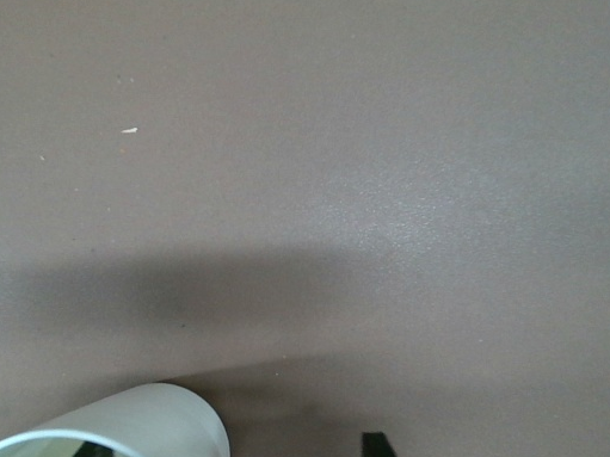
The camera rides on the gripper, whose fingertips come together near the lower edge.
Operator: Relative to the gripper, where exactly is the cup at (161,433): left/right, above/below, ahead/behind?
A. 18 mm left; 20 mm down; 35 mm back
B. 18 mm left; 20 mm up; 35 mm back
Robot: B. 18 mm left; 20 mm up; 35 mm back
